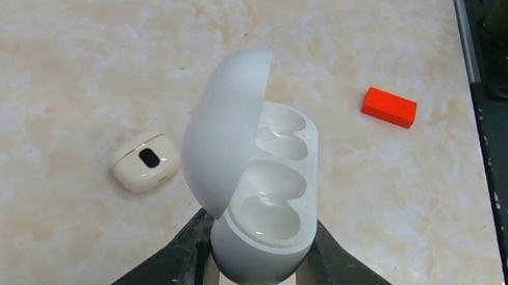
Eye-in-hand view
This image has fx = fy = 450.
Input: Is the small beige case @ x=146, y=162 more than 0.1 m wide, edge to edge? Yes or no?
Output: No
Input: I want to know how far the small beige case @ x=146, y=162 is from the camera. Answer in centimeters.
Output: 35.9
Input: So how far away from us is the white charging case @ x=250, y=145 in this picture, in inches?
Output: 4.0
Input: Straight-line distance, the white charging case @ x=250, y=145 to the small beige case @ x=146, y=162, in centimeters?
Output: 27.1
